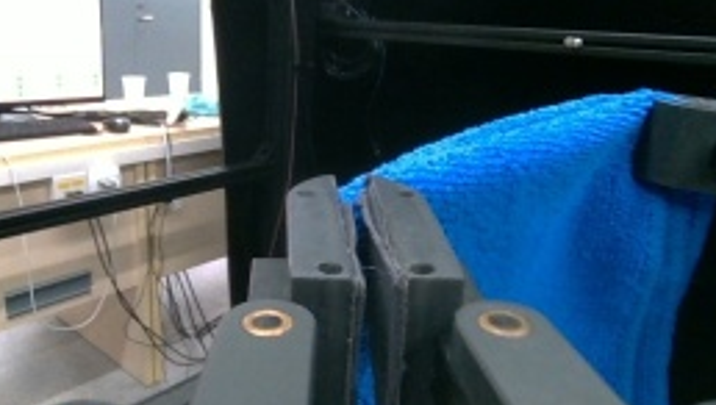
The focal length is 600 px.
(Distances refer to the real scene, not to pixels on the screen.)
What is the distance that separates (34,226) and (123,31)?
148.08 inches

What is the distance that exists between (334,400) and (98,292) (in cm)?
155.0

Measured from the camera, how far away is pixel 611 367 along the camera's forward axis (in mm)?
204

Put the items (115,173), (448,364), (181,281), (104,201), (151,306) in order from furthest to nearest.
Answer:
(181,281)
(151,306)
(115,173)
(104,201)
(448,364)

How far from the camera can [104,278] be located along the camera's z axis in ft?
4.81

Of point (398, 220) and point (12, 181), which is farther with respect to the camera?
point (12, 181)

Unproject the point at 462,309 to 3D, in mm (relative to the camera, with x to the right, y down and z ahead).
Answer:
(12, 13, 75)

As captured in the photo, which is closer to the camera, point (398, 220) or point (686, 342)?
point (398, 220)

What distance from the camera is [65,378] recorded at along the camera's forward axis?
1669 millimetres

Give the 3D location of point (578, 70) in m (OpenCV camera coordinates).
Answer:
(0.391, -0.238, 1.128)

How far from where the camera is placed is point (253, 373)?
0.197 feet

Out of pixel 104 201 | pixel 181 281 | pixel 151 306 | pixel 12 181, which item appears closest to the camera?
pixel 104 201

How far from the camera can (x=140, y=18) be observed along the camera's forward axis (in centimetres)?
436.0

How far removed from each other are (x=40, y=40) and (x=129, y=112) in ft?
1.01

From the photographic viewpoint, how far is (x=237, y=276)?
60.00 inches

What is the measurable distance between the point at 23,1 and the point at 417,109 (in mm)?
1038

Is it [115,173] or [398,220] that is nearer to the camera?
[398,220]

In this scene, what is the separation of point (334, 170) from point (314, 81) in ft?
0.75

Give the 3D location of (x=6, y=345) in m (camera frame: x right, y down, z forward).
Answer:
(-1.111, 0.455, 1.784)

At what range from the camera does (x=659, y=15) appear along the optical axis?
3.370 feet

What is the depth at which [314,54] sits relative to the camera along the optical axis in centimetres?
138.6

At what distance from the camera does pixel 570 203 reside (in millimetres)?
180

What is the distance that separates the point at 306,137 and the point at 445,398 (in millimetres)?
1363
